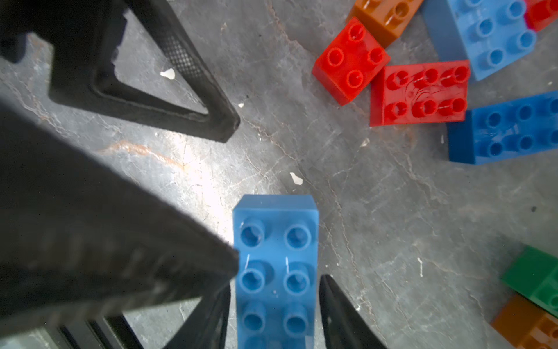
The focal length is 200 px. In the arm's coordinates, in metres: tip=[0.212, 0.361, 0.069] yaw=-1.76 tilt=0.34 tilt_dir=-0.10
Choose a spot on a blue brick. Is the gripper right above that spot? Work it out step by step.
Blue brick: at (275, 265)
Going straight down, the gripper lands at: (275, 285)
Error right in the picture ≈ 0.001 m
Error up in the picture ≈ 0.022 m
Picture right, in the arm's axes = (cos(yaw), sin(yaw)) = (cos(-1.76), sin(-1.76)) = (-0.188, -0.982)
Picture up, in the arm's axes = (-sin(yaw), cos(yaw)) = (0.982, -0.188)
Move = error right · picture right + error up · picture up = 0.001 · (-0.188, -0.982) + 0.022 · (0.982, -0.188) = (0.021, -0.005) m
Goal = tip + move = (0.212, 0.361) + (0.021, -0.005) = (0.233, 0.356) m
Length of the move = √(0.021² + (-0.005)²) = 0.022 m
Lined up (within 0.02 m)? 0.022 ≥ 0.02, so no
